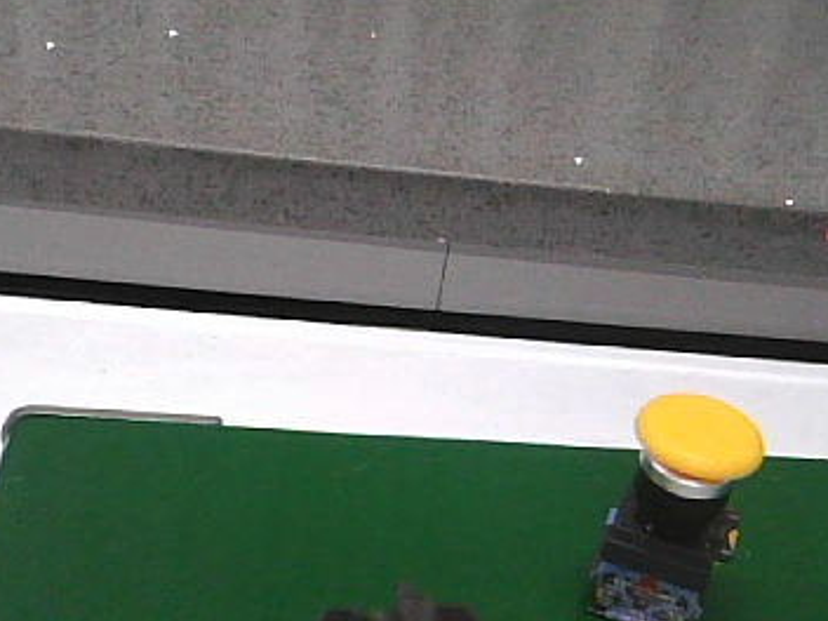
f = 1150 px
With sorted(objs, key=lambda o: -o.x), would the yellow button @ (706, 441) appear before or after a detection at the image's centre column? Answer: Before.
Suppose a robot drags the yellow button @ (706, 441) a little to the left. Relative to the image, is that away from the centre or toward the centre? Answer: Toward the centre.
